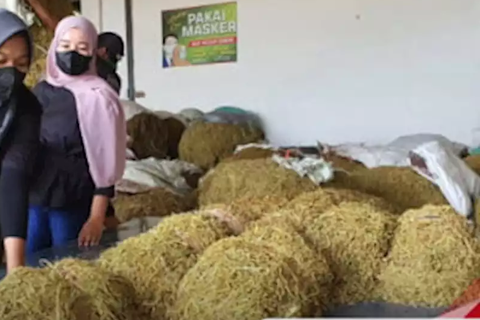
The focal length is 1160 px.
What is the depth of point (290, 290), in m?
3.763
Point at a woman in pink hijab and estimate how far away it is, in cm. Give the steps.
Pixel: (75, 144)
Opposite edges: (66, 243), (80, 16)
Span in pixels = √((80 - 66)² + (243 - 16)²) = 227 px
Actual span ≈ 82.2 cm
Depth = focal length × actual span / span in pixels = 1160 × 82.2 / 227 = 420.1 cm
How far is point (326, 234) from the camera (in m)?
4.303
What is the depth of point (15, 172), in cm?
375.0
